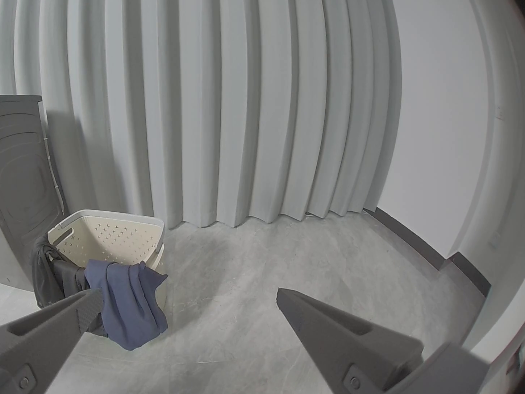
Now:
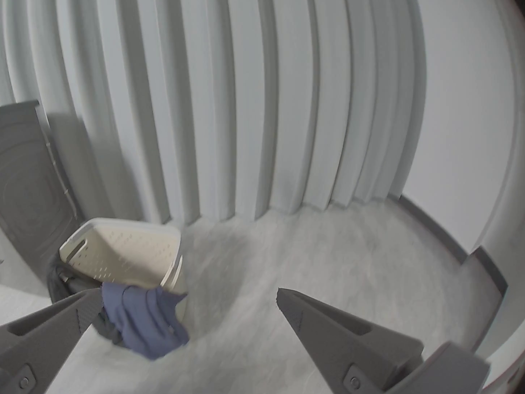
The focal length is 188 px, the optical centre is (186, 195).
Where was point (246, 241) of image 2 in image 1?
[226, 245]
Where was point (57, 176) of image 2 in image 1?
[49, 170]
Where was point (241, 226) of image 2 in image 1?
[221, 232]
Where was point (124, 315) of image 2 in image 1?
[105, 291]
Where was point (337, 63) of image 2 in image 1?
[315, 85]
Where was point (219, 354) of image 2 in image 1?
[196, 347]
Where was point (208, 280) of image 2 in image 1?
[187, 278]
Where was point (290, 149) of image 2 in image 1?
[269, 162]
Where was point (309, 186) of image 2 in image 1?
[287, 198]
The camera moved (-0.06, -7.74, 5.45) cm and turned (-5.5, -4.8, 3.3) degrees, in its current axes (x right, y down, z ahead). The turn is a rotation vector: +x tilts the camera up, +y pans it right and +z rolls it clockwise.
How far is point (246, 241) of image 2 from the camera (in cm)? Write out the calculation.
Same point in image 1: (226, 245)
Lens distortion: small
Corrected for the turn = (226, 245) rotated by (5.5, 4.8, -3.3) degrees = (244, 224)
Disparity in y = 224 − 241 = -17 px
Pixels from centre = 224 − 195 = 29 px
Depth = (focal length × move down − pixels from centre × move ahead) ÷ disparity = (188 × (-7.74) − 29 × 5.45) ÷ (-17) = (-1455.12 − 158.05) ÷ (-17) = -1613.17 ÷ (-17) = 94.9 cm
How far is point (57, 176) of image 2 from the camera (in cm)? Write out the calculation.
Same point in image 1: (49, 170)
Lens distortion: too large to triangulate
Estimated depth ≈ 79.4 cm
